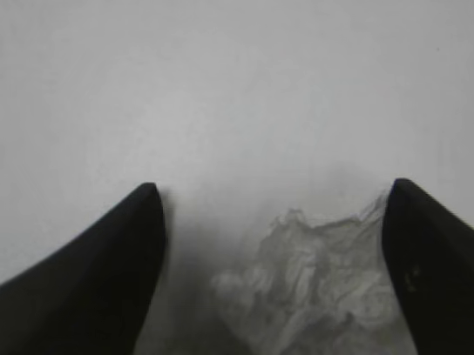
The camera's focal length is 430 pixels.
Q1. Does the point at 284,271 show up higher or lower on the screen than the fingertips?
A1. lower

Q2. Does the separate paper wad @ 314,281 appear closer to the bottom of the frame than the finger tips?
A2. yes

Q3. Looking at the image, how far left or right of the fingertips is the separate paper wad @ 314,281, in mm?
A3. 9 millimetres right

